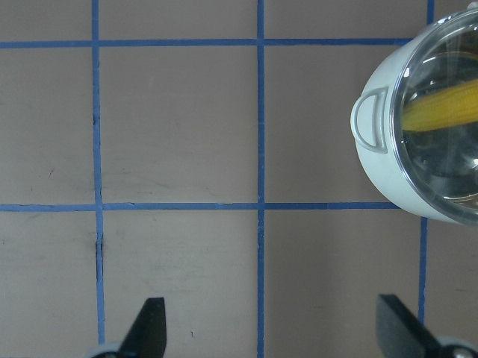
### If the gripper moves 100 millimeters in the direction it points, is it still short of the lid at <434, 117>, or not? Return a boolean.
True

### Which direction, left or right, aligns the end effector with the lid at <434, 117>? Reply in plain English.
Relative to the end effector, the lid at <434, 117> falls on the right.

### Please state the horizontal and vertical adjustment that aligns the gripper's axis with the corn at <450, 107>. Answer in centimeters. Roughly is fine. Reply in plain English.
Aligning the claw with the corn at <450, 107> in the gripper's frame takes 24 centimeters right and 12 centimeters up.

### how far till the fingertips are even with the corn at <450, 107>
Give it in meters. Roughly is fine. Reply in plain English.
Ignoring sideways offset, the corn at <450, 107> is ahead of the fingertips along the tool axis by 0.27 meters.

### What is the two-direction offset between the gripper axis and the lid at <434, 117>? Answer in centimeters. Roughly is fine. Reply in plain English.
Aligning the claw with the lid at <434, 117> in the end effector's frame takes 22 centimeters right and 11 centimeters up.

